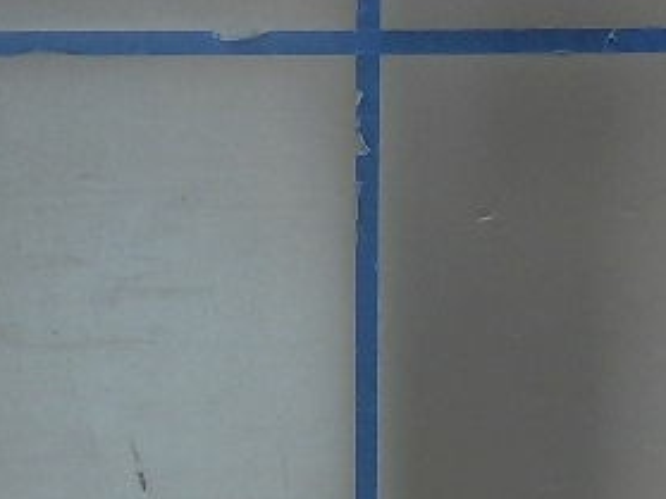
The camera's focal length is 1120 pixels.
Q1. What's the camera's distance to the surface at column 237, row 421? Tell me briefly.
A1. Roughly 49.2 centimeters.

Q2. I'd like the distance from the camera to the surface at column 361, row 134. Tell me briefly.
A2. I'd estimate 46.9 centimeters.

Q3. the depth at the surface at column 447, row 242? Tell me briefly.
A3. Looks like 47.7 centimeters.

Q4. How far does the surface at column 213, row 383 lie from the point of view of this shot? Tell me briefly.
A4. About 48.8 centimeters from the camera.

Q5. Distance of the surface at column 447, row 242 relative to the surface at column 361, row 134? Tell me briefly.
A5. Roughly 5.8 centimeters.

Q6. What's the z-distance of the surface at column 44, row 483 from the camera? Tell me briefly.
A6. It's 49.8 centimeters away.

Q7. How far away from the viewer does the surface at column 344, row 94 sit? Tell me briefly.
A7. It's 46.6 centimeters away.

